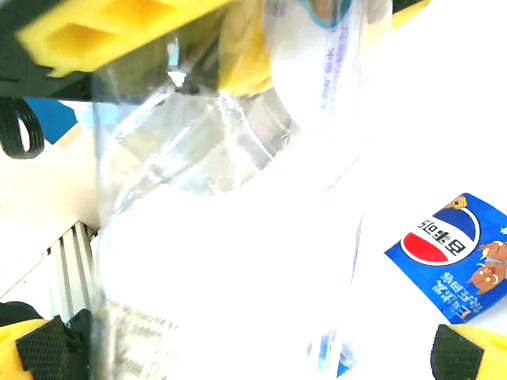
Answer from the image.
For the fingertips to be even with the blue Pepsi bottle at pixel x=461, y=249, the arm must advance 14 cm.
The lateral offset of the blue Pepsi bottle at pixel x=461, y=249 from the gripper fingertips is 14 cm to the right.
